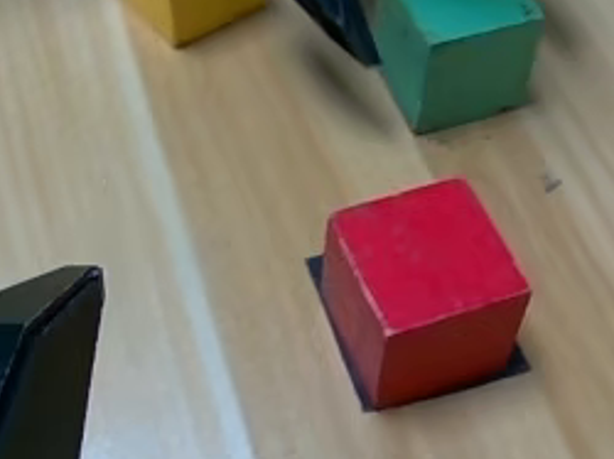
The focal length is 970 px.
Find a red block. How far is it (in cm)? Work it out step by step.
Location: (426, 293)
Edges: (394, 197), (457, 386)
Span in the image = sqrt((457 - 394)^2 + (386 - 197)^2) = 199 px
Real span ≈ 5.2 cm
Distance = focal length * real span / span in the image = 970 * 5.2 / 199 = 25.3 cm
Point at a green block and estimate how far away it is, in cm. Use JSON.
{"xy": [460, 25], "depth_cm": 29.6}
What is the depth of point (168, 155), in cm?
31.1
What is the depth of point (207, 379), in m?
0.264
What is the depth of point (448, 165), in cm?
30.8
